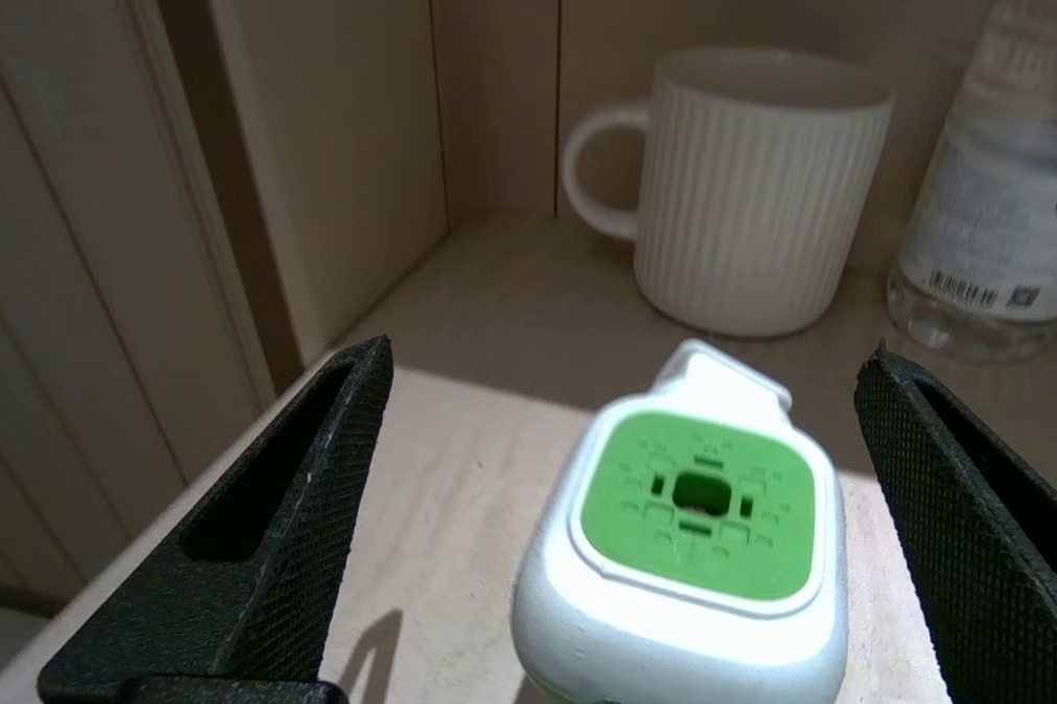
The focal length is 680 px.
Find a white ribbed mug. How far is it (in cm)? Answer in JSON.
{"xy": [763, 119], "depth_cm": 22.4}
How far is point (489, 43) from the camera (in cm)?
30.7
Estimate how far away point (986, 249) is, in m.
0.25
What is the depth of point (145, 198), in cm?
46.0
